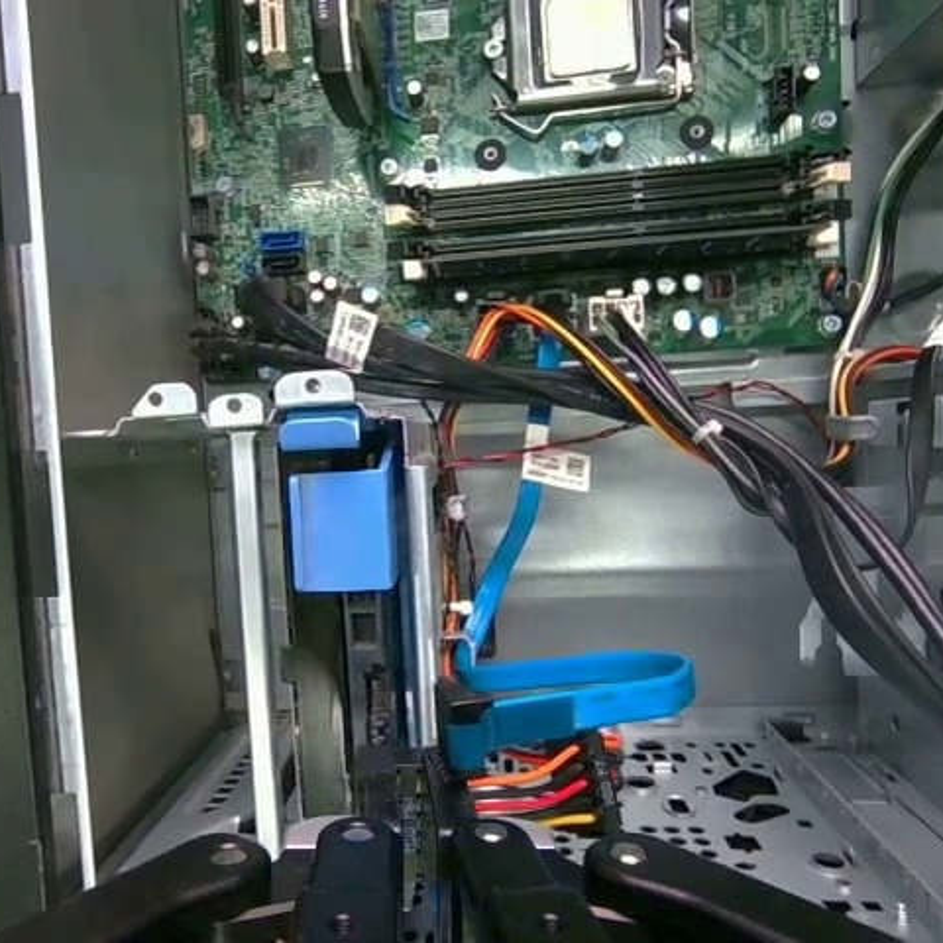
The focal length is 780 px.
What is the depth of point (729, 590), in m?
0.309
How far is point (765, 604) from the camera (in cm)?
30.8
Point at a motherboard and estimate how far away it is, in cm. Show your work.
Pixel: (419, 162)
Opposite edges: (191, 176), (847, 176)
Size in pixels = 847 - 191 = 656 px
Actual size ≈ 24.0 cm
Distance from the camera = focal length · actual size / size in pixels = 780 · 24.0 / 656 = 28.5 cm
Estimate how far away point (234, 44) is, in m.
0.302
